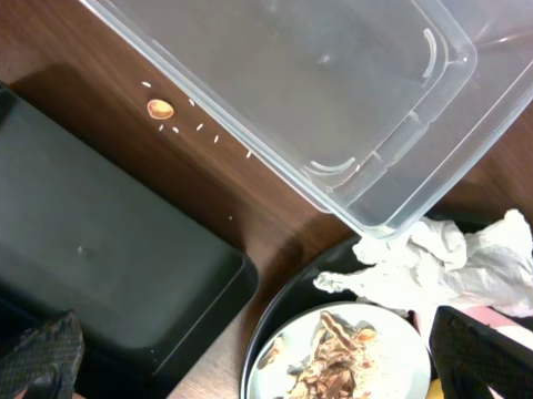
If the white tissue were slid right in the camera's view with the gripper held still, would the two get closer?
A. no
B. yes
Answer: A.
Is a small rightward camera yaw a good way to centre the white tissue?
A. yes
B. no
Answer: A.
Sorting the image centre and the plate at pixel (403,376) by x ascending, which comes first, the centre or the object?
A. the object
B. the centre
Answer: B.
